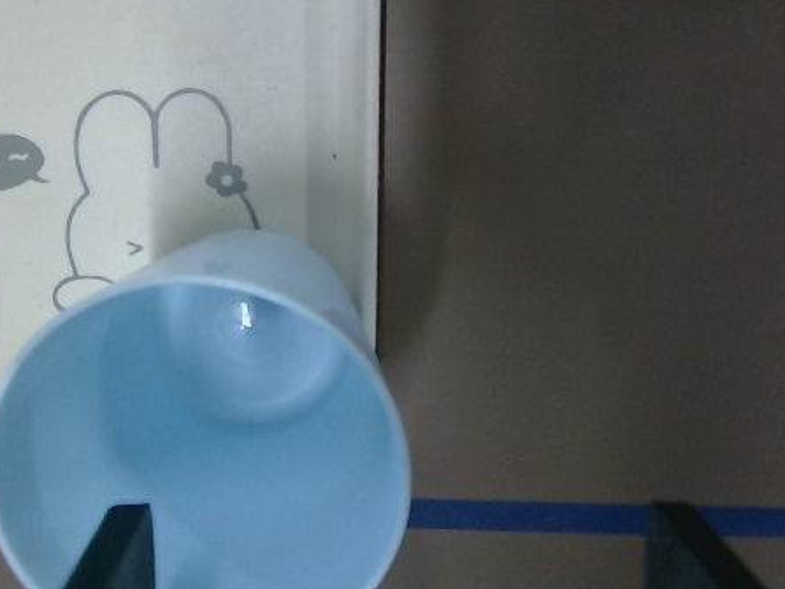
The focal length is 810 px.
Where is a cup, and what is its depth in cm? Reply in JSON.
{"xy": [209, 391], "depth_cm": 22.6}
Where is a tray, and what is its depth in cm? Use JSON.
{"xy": [81, 30], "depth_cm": 20.9}
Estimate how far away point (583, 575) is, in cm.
24.5
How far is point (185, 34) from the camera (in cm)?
20.9
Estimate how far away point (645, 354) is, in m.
0.229
